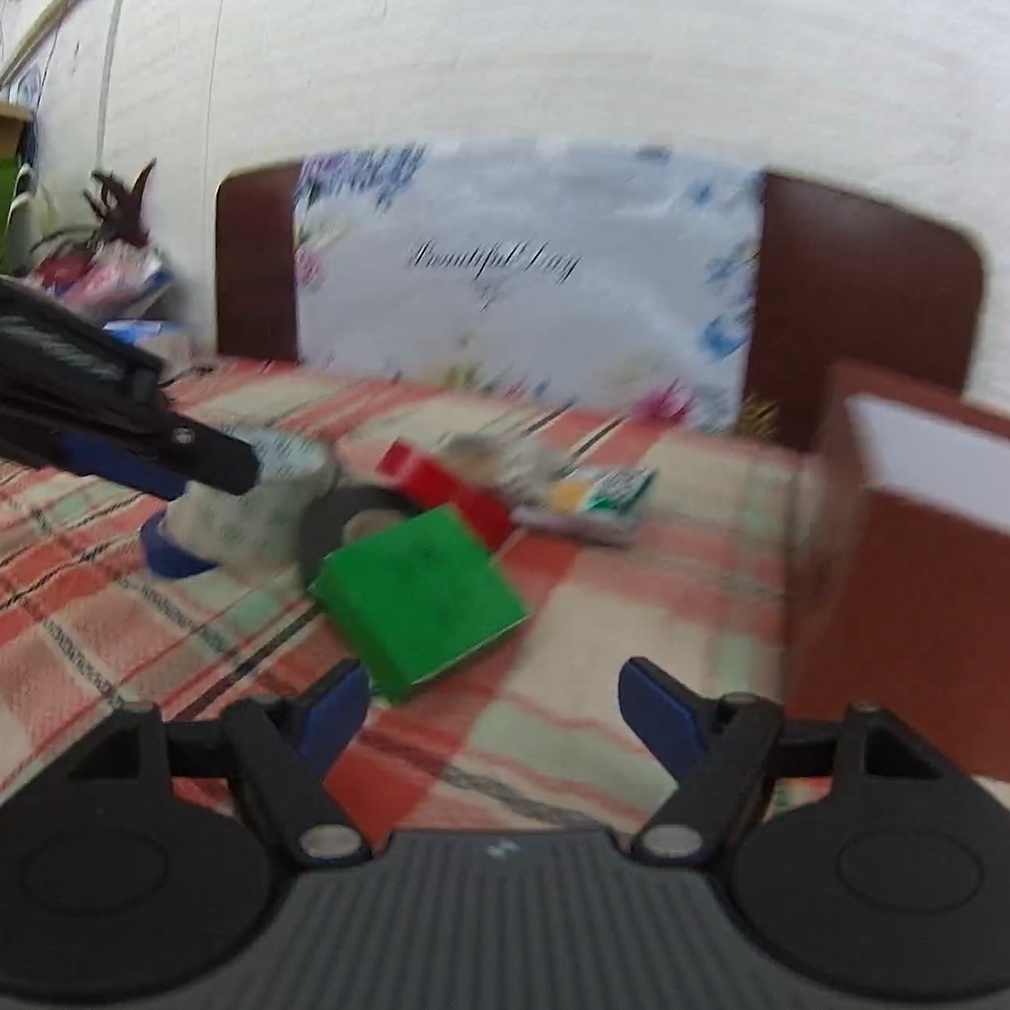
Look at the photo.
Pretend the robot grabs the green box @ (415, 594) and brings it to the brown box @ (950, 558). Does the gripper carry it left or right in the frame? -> Right
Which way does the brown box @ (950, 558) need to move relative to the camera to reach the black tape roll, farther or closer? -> Farther
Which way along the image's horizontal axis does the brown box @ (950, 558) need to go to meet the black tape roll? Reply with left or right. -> Left
